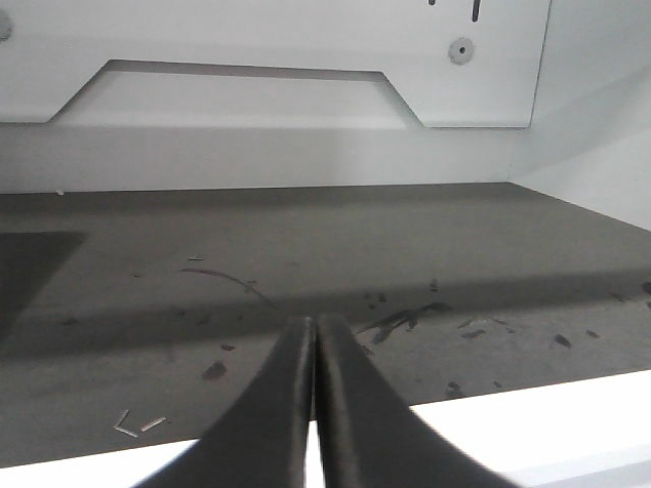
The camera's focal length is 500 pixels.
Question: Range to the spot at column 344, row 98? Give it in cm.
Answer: I'd say 101.1 cm.

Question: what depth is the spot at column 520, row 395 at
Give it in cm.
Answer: 37.9 cm or so.

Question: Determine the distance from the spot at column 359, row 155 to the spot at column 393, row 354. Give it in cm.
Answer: I get 66.8 cm.

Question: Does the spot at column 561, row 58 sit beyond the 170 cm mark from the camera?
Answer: No.

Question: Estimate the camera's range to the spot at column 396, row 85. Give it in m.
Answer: About 1.018 m.

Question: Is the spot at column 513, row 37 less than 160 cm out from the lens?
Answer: Yes.

